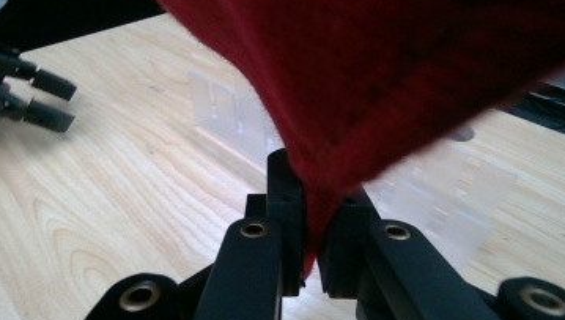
Question: Where along the depth axis is point <230, 141>, counting from the camera?
[a] 550 mm
[b] 352 mm
Answer: b

Question: How far back from the lens is point <29, 238>?
[a] 259 mm
[b] 135 mm
Answer: a

Question: Which object has the greater depth, point <2, 57> or point <79, 273>?
[a] point <79, 273>
[b] point <2, 57>
Answer: b

Question: the depth at point <389, 189>?
[a] 248 mm
[b] 476 mm
Answer: a

Question: How far from point <230, 141> is point <29, 238>?
[a] 191 mm
[b] 78 mm
[c] 299 mm
[d] 122 mm
Answer: a

Question: Is point <274, 248> in front of point <164, 227>, as seen from the camera?
[a] Yes
[b] No
Answer: a

Question: Roughly how far is point <164, 227> from point <79, 273> in the actual scene?
[a] 67 mm
[b] 144 mm
[c] 31 mm
Answer: a

